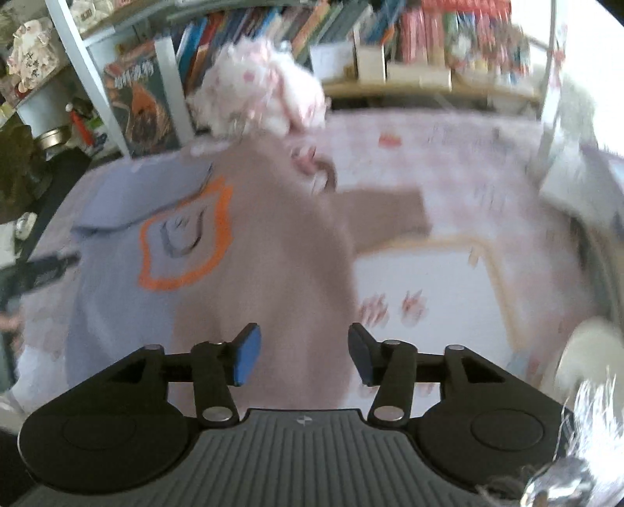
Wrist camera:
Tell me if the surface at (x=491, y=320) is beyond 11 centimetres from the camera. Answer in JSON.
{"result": true}
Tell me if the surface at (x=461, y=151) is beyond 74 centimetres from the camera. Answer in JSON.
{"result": false}
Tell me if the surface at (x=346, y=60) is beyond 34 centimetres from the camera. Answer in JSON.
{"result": true}
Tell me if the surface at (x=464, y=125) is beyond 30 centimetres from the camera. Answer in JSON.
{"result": true}
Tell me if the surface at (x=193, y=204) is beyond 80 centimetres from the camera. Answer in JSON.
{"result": false}
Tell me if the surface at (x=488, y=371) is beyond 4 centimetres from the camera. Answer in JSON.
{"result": true}
